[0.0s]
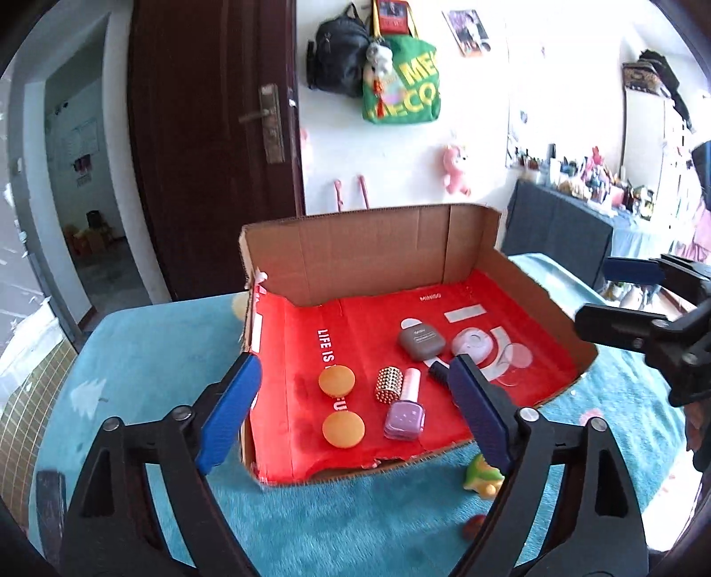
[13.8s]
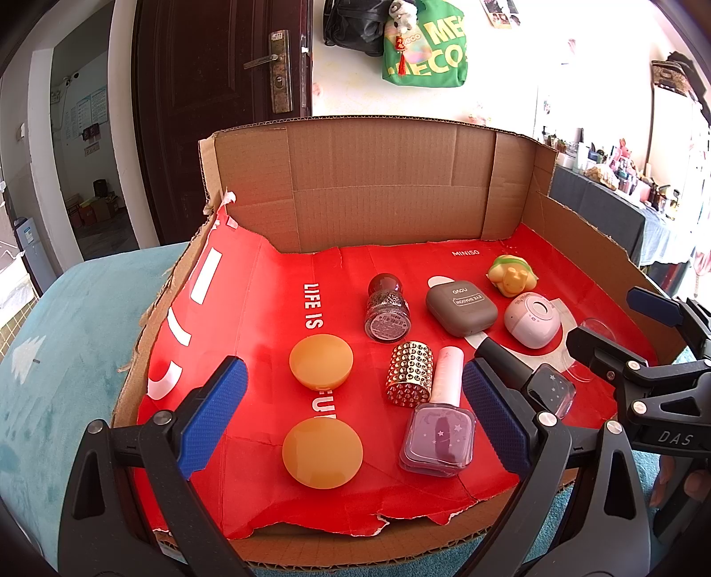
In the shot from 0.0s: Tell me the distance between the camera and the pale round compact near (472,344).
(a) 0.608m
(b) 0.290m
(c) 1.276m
(b)
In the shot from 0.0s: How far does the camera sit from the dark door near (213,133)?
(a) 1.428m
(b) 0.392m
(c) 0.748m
(c)
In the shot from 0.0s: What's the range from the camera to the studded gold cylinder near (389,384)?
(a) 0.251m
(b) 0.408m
(a)
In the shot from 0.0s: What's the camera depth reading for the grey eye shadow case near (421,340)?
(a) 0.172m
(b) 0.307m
(b)
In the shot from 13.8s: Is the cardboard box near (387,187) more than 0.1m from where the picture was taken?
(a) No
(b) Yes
(b)
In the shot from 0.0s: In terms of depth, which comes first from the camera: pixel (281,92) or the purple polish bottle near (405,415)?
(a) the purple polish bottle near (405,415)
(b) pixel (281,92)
(a)
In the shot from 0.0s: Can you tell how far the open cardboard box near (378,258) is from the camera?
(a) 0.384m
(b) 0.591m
(a)
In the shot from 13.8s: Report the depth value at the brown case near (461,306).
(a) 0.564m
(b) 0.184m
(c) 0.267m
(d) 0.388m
(b)
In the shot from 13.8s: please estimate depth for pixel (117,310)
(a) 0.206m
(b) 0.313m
(a)
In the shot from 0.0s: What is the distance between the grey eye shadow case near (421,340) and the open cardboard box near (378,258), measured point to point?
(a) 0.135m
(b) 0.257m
(a)
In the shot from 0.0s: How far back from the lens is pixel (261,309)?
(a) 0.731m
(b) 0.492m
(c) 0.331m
(c)
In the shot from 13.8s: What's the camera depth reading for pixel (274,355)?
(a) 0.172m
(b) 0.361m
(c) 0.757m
(a)
